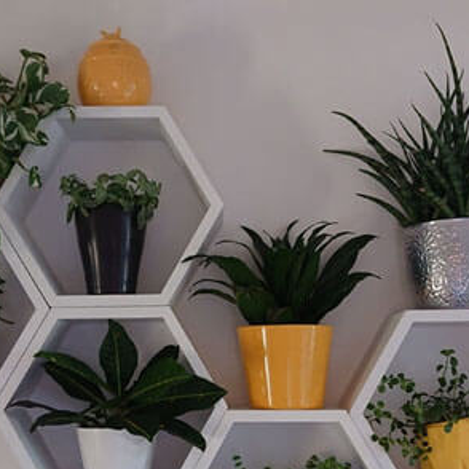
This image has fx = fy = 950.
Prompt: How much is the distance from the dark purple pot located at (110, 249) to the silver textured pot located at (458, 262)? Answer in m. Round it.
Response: about 0.4 meters

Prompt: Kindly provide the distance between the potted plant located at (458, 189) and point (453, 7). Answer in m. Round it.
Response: about 0.3 meters

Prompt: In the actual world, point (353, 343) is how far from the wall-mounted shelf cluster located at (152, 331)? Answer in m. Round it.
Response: about 0.3 meters

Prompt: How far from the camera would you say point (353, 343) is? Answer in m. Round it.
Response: about 1.3 meters

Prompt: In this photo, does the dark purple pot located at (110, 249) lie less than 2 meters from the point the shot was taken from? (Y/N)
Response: Y

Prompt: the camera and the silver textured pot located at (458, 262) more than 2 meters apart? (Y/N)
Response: N

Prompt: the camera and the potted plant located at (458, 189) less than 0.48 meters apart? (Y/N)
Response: N

